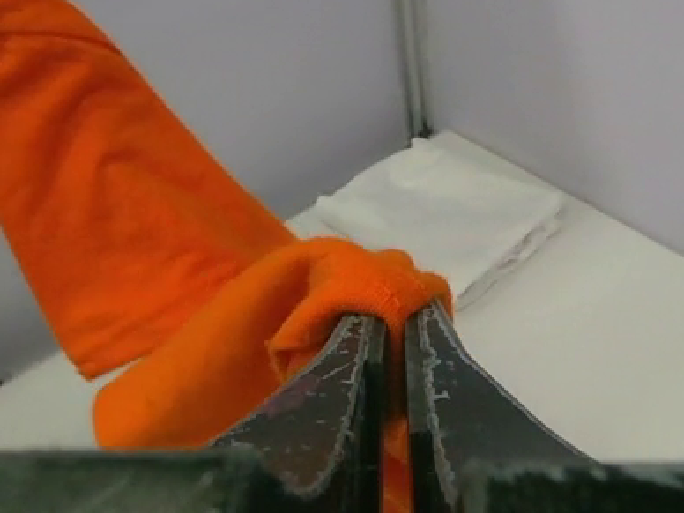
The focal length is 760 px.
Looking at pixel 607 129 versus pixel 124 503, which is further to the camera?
pixel 607 129

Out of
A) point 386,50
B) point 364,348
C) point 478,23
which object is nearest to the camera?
point 364,348

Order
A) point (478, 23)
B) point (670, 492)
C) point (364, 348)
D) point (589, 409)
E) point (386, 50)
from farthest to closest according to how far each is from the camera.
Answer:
point (386, 50) > point (478, 23) > point (589, 409) > point (364, 348) > point (670, 492)

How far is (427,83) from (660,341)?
0.516m

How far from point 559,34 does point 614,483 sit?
2.888 ft

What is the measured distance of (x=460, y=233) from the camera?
0.888 metres

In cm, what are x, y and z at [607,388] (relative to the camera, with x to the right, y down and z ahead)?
(26.2, 13.0, 73.9)

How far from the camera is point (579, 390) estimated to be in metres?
0.742

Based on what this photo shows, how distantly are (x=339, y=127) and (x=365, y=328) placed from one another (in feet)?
3.207

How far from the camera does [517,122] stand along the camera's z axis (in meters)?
0.978

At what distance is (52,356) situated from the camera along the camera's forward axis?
2.920ft

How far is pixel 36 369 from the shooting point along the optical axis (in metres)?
0.875

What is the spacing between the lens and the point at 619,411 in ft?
2.353

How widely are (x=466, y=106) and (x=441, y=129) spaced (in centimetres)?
8.2

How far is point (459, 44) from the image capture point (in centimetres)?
99.2

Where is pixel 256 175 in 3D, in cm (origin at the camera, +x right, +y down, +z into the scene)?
(-11.1, -10.9, 102.6)

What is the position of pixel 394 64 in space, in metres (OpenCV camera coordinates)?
(0.076, -0.277, 1.080)

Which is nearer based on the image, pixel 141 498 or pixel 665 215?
pixel 141 498

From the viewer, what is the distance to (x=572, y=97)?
872 millimetres

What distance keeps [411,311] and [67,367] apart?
32.00 inches

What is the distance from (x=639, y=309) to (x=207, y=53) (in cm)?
56.7

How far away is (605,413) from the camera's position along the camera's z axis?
717 millimetres
